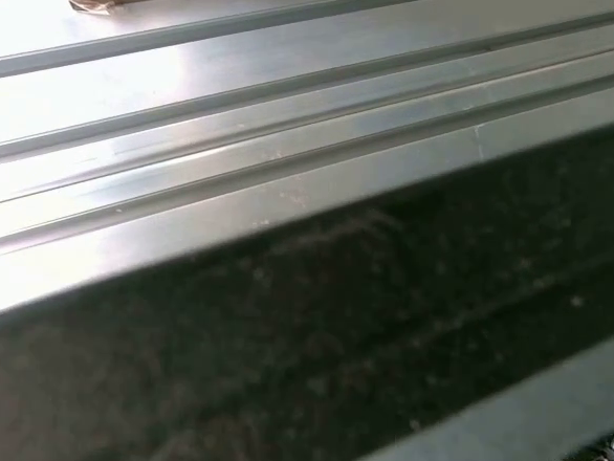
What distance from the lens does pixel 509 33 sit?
242mm

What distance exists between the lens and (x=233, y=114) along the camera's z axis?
205 mm

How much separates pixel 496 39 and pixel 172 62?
0.596ft

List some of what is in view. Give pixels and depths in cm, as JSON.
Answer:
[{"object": "ribbed table", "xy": [239, 97], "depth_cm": 20.7}]

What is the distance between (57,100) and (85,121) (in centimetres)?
1.6

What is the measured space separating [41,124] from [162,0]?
0.08 meters

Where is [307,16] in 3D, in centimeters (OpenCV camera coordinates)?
(0.0, -11.4, 22.1)

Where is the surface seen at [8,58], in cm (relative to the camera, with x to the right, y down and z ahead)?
(-13.6, -7.9, 19.0)

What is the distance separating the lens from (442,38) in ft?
0.76

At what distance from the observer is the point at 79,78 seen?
0.637ft

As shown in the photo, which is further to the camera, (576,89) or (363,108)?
(576,89)

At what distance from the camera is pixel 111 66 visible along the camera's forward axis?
19.8 cm

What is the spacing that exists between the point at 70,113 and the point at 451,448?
0.22 m

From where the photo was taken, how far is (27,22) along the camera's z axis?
194 mm

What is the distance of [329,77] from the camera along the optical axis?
0.22m

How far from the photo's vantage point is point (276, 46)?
0.21 metres

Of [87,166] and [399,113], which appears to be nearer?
[87,166]

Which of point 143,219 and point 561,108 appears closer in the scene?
point 143,219
